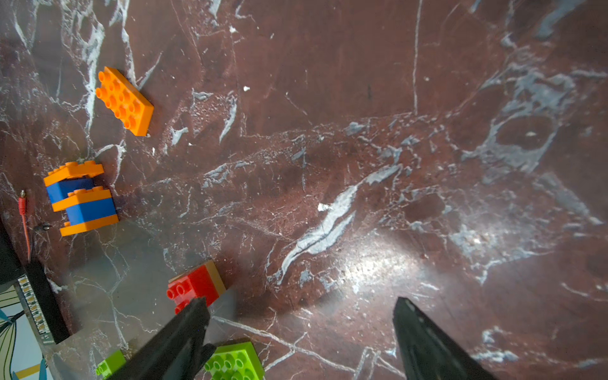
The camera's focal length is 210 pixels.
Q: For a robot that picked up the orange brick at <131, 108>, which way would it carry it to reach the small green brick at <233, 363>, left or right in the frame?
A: right
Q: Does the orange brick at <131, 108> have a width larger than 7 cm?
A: no
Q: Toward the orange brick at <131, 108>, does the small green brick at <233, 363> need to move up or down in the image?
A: up
